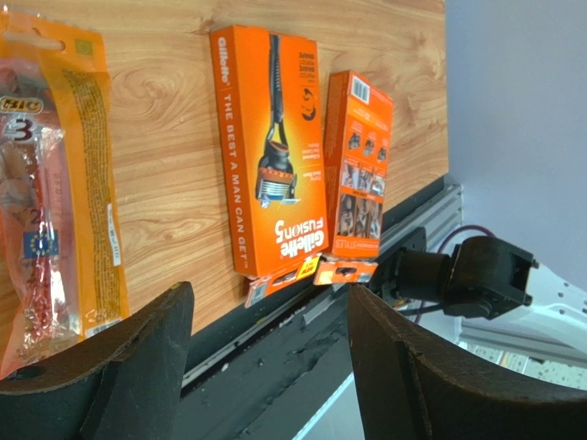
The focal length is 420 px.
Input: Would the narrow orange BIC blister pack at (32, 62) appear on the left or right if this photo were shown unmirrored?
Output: Left.
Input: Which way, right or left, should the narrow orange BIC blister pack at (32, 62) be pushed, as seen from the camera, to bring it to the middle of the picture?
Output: Right.
